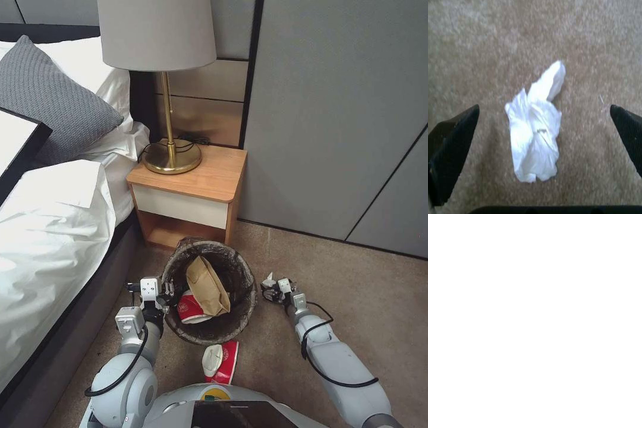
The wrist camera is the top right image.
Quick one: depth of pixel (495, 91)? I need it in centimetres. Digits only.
16.8
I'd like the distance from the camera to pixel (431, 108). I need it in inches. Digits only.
5.9
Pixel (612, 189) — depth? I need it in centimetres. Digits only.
14.4
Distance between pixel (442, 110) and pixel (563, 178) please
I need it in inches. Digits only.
5.2
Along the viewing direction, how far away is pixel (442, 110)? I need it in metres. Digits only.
0.151
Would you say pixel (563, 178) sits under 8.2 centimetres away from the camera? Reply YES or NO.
NO.
